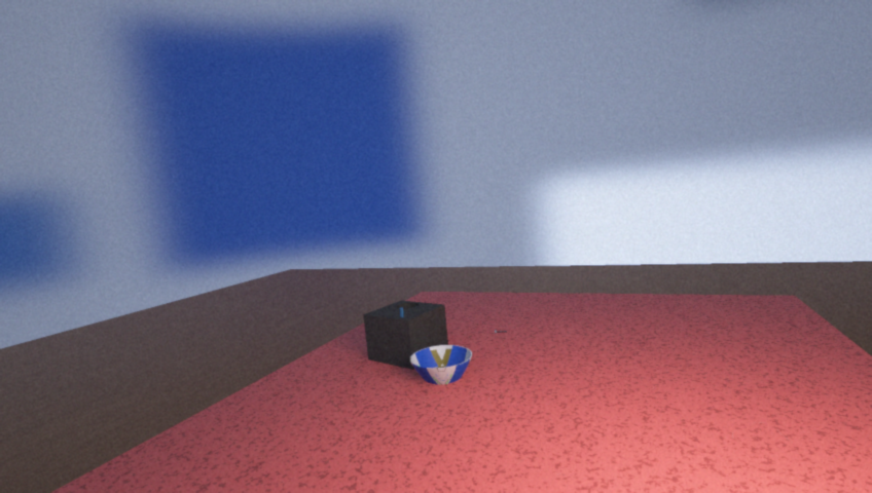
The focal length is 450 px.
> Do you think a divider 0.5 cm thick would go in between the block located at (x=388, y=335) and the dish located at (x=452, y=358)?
yes
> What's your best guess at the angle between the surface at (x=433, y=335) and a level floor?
90°
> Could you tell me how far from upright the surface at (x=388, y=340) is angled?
0°
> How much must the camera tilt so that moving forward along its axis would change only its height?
83°
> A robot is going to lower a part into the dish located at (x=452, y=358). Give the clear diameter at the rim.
8.3 cm
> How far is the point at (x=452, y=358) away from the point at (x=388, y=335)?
10.4 cm
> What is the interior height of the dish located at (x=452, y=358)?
2.6 cm
